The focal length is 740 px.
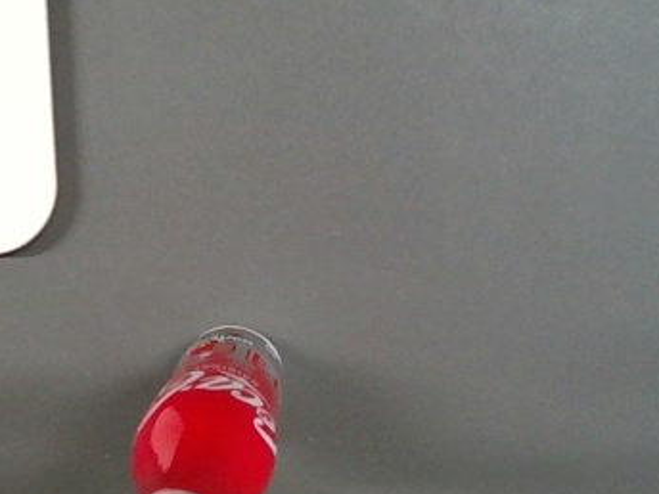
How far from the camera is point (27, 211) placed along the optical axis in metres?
0.351

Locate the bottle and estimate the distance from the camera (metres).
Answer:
(204, 466), 0.234 metres

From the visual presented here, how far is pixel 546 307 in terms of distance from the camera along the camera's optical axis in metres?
0.375

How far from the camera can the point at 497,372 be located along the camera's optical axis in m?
0.376

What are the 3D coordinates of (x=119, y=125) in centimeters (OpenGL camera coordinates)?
(-10.1, 5.8, -35.2)

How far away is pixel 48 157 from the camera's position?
349 millimetres

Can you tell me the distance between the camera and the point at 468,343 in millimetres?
374

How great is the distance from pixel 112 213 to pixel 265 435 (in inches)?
5.88

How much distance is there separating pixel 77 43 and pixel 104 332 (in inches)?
5.53

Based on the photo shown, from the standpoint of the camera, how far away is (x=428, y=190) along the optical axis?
36.5 centimetres

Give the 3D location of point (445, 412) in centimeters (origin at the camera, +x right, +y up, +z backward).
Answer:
(5.8, -8.4, -37.7)

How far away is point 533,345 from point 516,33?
150 millimetres

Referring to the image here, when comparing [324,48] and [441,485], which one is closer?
[324,48]

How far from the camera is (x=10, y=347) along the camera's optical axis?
0.358 metres

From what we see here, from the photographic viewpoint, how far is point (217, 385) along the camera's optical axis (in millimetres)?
277

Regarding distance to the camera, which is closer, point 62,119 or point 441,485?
point 62,119

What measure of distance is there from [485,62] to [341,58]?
67mm
